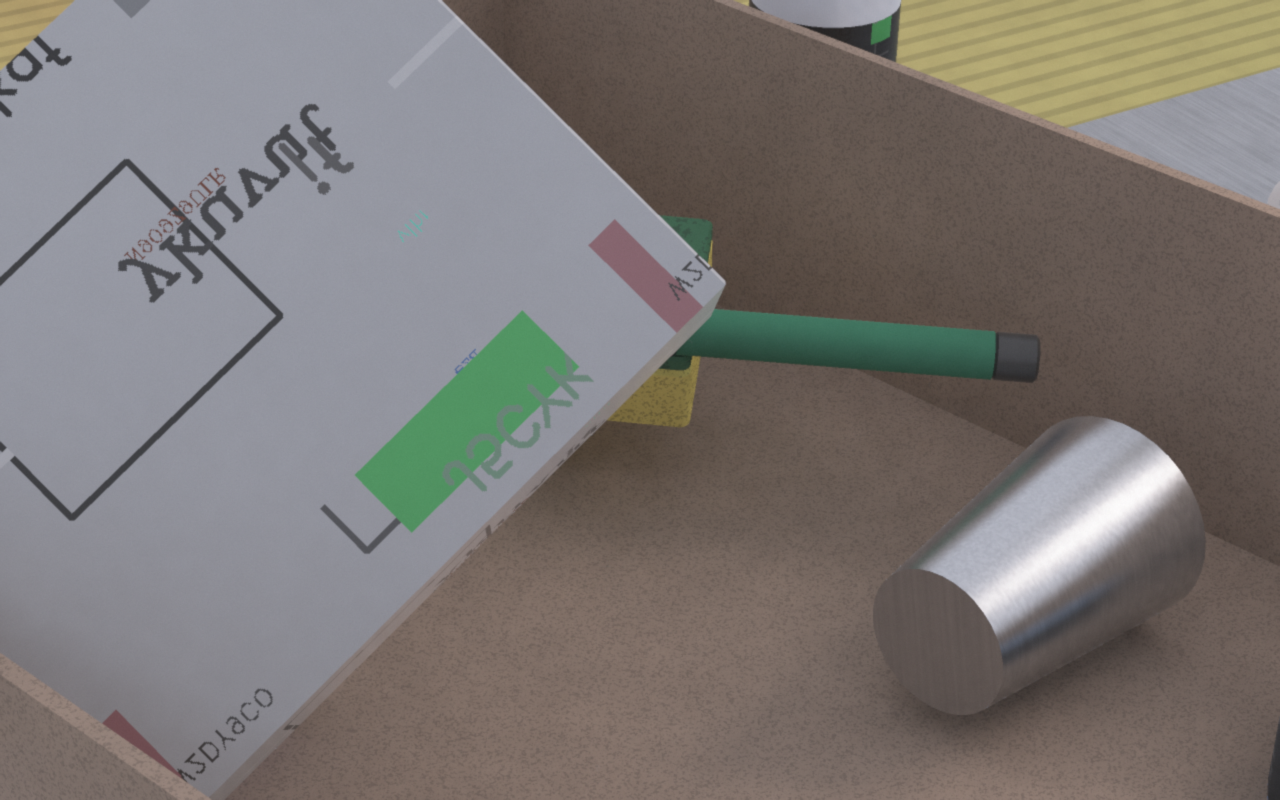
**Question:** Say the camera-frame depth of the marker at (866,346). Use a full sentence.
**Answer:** The marker at (866,346) has a depth from the camera of 84.1 cm.

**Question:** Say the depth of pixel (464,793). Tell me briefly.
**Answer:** Pixel (464,793) has a depth from the camera of 76.0 cm.

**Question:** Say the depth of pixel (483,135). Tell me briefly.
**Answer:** Pixel (483,135) has a depth from the camera of 70.5 cm.

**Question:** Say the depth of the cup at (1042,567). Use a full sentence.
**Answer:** The cup at (1042,567) has a depth from the camera of 76.8 cm.

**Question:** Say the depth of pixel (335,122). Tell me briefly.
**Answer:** Pixel (335,122) has a depth from the camera of 70.4 cm.

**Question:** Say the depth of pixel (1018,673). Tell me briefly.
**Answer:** Pixel (1018,673) has a depth from the camera of 76.4 cm.

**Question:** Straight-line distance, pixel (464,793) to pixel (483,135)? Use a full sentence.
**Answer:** The segment joining pixel (464,793) and pixel (483,135) has a length of 18.6 cm.

